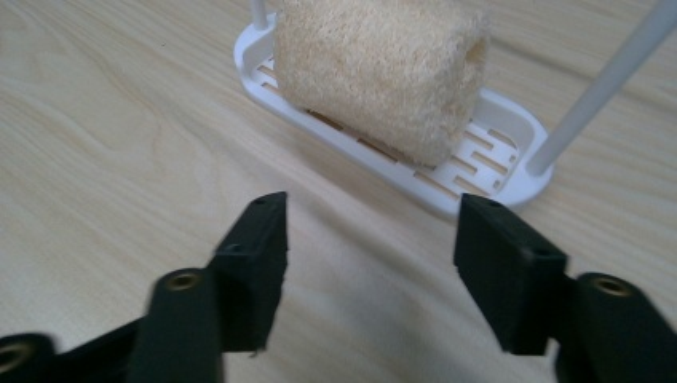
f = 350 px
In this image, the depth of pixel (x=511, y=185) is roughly 14cm.
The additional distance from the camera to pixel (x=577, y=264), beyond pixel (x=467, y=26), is 2cm.
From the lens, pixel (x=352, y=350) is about 12cm away.
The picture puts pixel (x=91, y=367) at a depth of 6cm.
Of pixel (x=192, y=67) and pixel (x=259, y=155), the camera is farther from pixel (x=192, y=67).
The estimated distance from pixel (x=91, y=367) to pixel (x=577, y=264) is 16cm.
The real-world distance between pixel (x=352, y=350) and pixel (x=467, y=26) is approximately 12cm.
